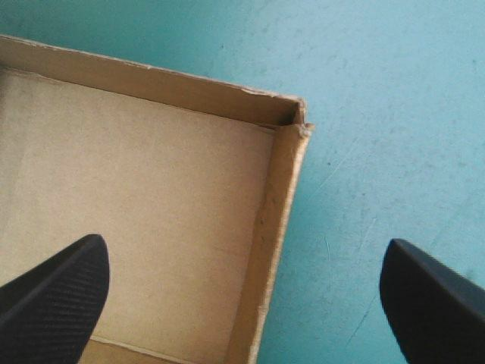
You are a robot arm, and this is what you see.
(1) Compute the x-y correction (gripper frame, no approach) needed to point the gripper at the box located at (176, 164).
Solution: left: 4.8 centimetres and down: 2.0 centimetres
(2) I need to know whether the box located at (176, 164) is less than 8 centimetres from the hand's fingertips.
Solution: no
